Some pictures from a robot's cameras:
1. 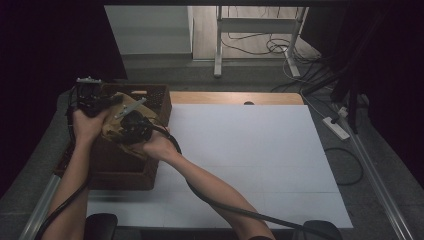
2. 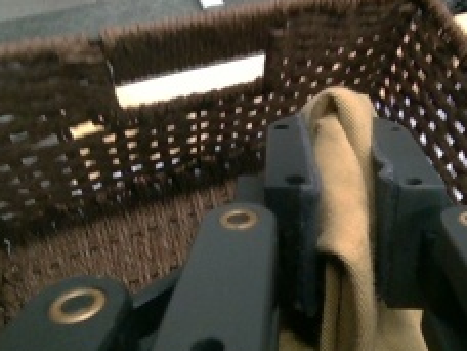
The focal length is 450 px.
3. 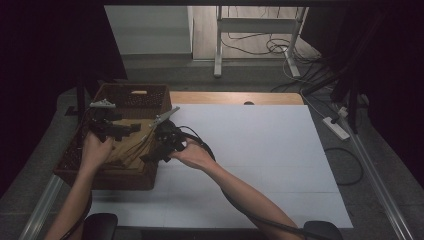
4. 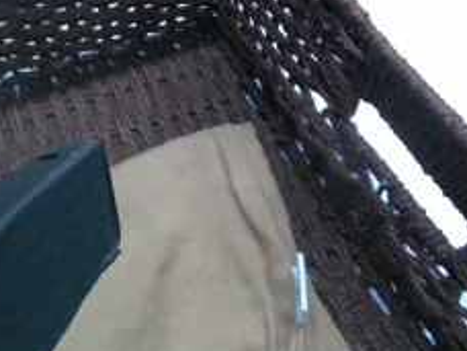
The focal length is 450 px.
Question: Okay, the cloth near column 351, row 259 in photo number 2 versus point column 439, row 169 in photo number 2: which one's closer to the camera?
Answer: The cloth near column 351, row 259 in photo number 2

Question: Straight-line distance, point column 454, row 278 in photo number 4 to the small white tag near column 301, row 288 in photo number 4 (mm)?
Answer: ~63 mm

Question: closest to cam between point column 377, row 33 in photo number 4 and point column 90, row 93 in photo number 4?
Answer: Point column 377, row 33 in photo number 4

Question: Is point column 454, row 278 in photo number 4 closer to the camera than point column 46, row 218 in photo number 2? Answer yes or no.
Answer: Yes

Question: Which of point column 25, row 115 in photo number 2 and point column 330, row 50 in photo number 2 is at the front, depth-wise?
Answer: Point column 25, row 115 in photo number 2

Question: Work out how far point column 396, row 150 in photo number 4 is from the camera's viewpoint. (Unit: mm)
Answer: ~280 mm

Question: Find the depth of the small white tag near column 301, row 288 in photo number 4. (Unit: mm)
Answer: ~176 mm

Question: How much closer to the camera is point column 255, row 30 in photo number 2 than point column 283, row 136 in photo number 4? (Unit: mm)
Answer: 46 mm

